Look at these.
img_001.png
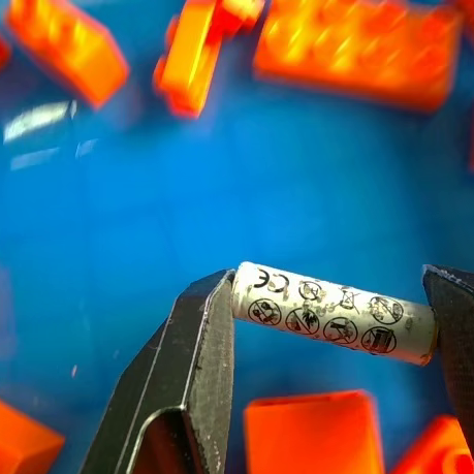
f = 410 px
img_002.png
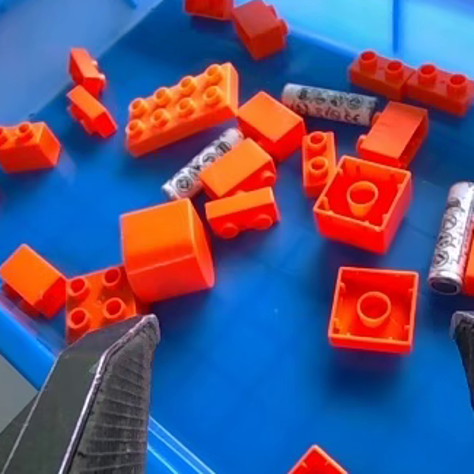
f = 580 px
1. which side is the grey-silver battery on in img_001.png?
right
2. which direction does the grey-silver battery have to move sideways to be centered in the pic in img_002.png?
left
